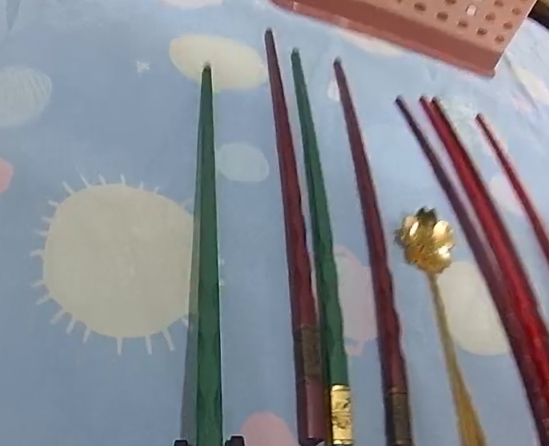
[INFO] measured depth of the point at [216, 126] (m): 0.220
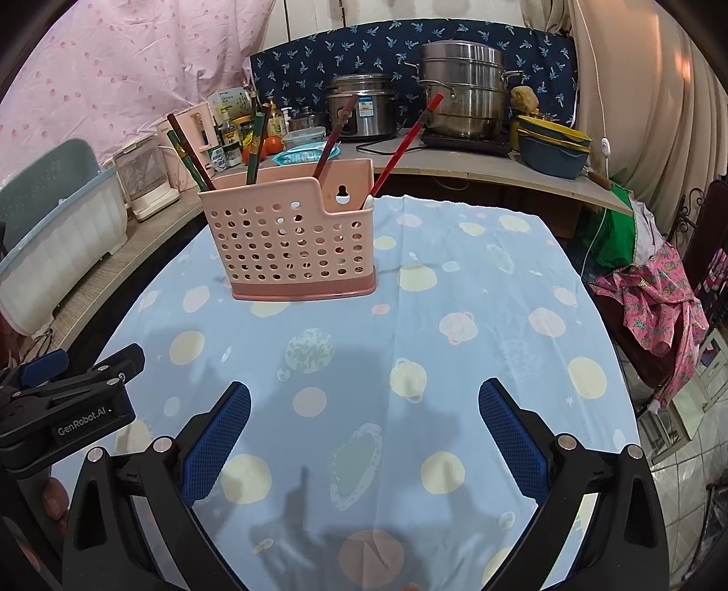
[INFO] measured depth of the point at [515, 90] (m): 0.623
